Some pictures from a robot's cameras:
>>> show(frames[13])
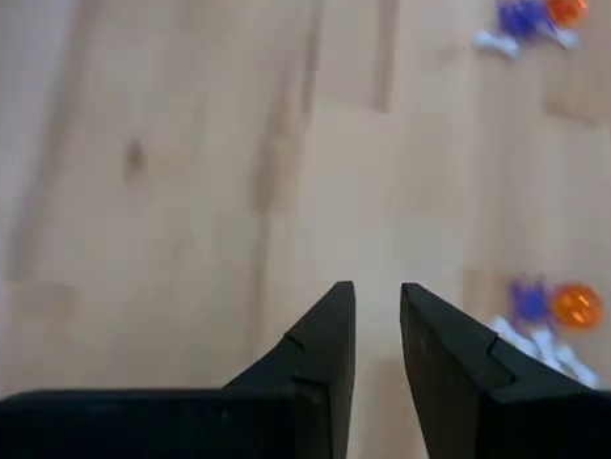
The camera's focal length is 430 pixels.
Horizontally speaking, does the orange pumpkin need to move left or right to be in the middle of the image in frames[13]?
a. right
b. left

b

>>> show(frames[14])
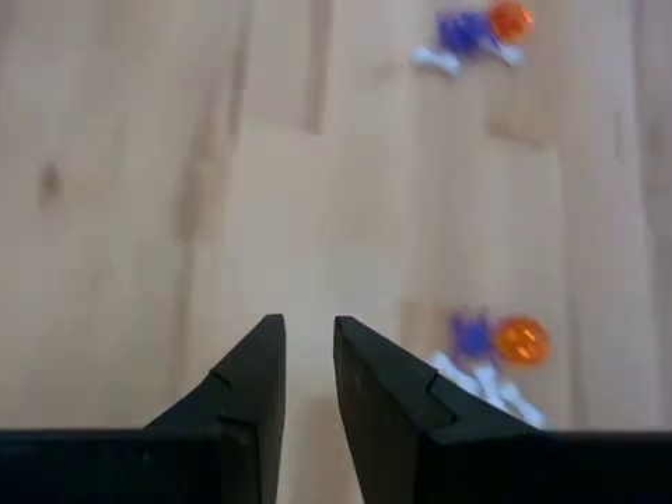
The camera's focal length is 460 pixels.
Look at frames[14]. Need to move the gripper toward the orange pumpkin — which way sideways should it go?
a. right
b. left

a

